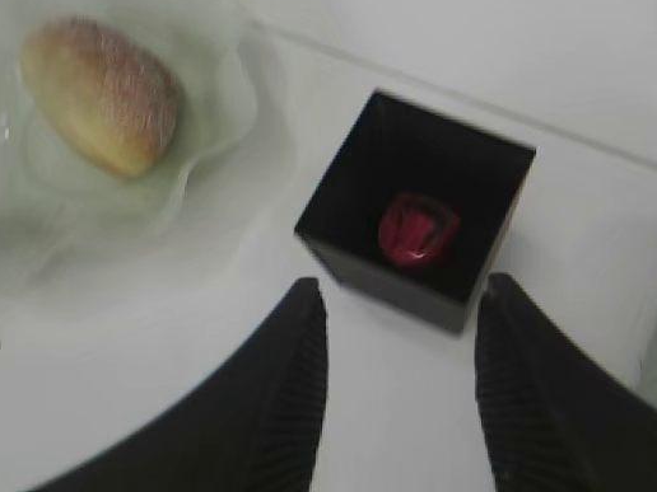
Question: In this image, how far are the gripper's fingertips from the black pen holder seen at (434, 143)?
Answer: 15.9 cm

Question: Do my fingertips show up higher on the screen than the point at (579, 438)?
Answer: yes

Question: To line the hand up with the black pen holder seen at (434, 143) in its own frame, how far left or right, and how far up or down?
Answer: 1.9 cm right and 3.2 cm down

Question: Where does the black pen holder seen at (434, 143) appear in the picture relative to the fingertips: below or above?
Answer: above

